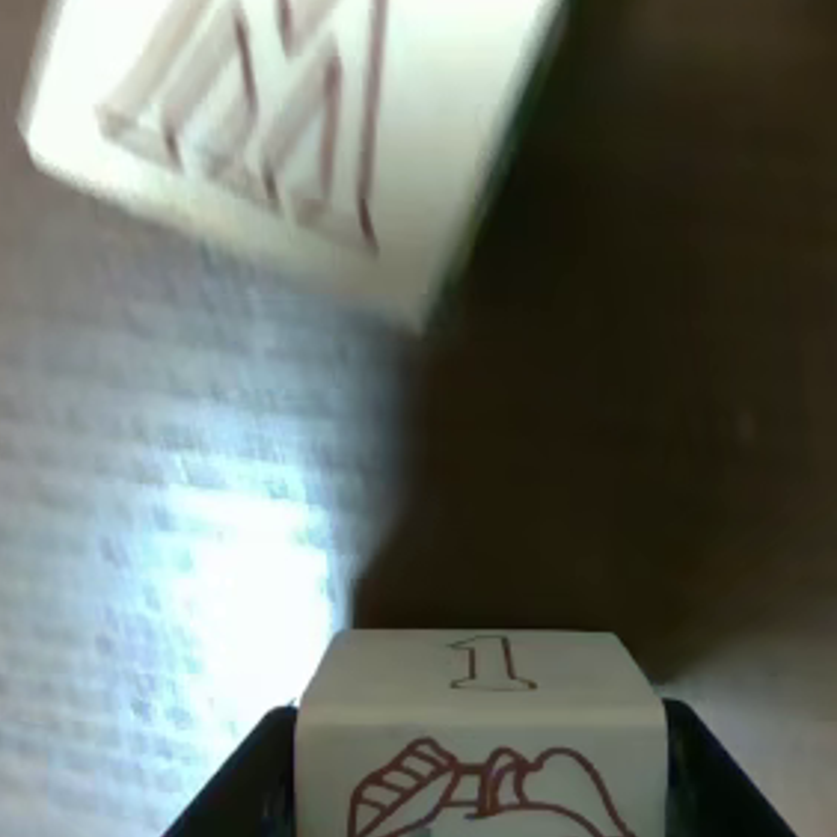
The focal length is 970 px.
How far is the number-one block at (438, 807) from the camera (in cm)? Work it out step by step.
Physical span ~ 3.0 cm
Opposite edges: (298, 807), (663, 807)
Apparent span = 663 - 298 = 365 px
Distance = focal length * physical span / apparent span = 970 * 3.0 / 365 = 8.0 cm
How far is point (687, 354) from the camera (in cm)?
9.6
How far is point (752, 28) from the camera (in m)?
0.088
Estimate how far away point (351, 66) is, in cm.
6.3
